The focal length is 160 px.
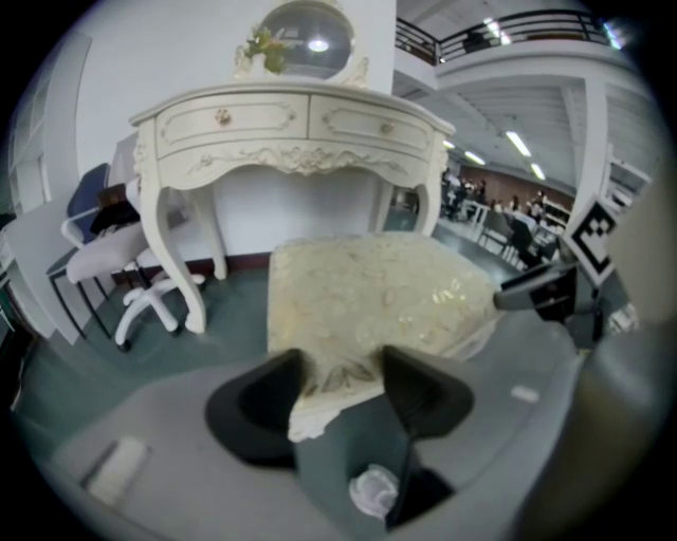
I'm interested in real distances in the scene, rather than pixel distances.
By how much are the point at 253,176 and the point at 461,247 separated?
2.051 metres

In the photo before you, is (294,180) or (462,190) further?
(462,190)

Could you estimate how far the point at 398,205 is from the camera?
140.57 inches

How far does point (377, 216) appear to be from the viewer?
0.877 meters

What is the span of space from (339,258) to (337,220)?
0.805 m

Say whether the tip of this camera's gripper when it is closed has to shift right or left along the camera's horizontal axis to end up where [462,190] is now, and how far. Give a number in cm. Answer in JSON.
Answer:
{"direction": "right", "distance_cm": 411.1}

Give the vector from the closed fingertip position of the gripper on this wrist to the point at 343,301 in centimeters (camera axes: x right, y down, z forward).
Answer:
(-0.6, -3.1, 0.6)

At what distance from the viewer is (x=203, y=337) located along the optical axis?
0.482 metres

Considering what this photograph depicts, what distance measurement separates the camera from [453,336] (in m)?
0.106

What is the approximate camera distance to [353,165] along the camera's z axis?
0.382 metres

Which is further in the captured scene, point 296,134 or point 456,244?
point 456,244

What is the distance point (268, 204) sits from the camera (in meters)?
0.735

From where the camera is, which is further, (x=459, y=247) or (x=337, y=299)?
(x=459, y=247)

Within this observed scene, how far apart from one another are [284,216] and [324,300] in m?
0.802

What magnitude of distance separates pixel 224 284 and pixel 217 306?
160 mm

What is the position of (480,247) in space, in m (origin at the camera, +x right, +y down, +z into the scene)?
(1.861, -0.319, 1.699)

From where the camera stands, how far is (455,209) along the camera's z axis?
430.1 cm

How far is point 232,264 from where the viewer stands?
0.823 metres

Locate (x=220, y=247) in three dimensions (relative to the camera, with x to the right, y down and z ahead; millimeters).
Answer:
(-623, -125, 709)

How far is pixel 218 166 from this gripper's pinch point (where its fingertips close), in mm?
450

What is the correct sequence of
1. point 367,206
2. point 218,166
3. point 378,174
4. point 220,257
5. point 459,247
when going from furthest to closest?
point 459,247 → point 367,206 → point 220,257 → point 378,174 → point 218,166

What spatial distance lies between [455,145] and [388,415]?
674.0 cm

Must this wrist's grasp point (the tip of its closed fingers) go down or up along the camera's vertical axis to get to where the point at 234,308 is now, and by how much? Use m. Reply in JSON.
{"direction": "down", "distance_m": 0.110}

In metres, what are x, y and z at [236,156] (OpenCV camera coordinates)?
(-0.242, -0.268, 0.283)

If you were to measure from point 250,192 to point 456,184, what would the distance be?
6.518 metres

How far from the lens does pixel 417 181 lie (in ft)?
1.445

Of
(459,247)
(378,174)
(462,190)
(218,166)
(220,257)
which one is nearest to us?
(218,166)
